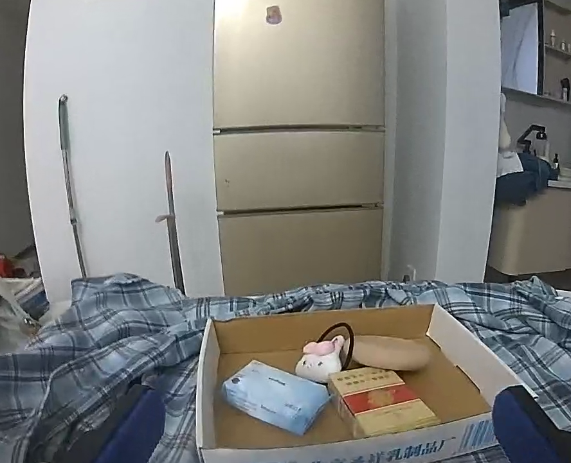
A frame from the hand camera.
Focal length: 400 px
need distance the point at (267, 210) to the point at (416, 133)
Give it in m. 0.735 m.
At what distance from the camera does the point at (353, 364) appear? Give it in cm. 33.2 cm.
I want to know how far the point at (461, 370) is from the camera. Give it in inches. 13.2 in.
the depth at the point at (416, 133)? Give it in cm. 150.7 cm.
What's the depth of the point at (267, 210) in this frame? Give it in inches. 47.2 in.
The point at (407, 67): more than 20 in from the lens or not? Yep.
